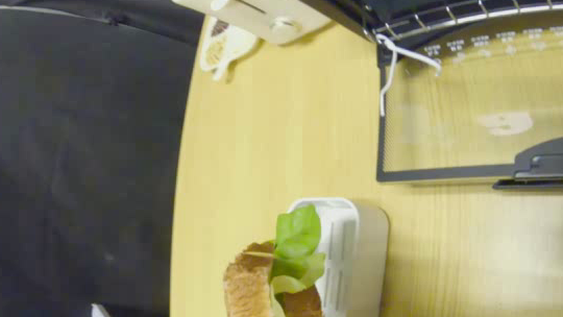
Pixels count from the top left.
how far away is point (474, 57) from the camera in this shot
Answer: 237 mm.
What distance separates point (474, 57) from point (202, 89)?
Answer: 451 mm.
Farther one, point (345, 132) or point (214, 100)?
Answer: Point (214, 100).
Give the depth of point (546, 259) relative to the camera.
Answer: 156 mm.
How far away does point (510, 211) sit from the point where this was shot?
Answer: 189 mm.
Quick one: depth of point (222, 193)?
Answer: 424 mm.
